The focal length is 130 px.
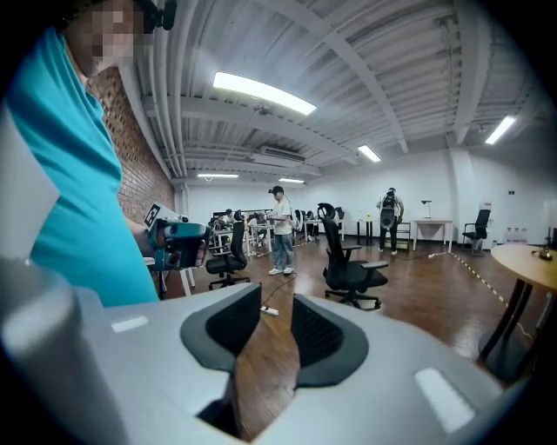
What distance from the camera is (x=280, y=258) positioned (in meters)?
2.294

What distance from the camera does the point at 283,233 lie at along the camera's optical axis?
218.1 cm

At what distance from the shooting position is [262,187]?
16.785ft

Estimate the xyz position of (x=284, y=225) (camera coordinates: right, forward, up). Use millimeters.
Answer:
(96, 2192, -118)

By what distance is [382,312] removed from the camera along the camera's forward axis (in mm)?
934

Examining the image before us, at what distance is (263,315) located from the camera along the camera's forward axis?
1.164 meters

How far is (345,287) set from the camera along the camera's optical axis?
3.059 feet

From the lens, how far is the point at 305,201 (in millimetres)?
5269

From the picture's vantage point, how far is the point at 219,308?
0.064m
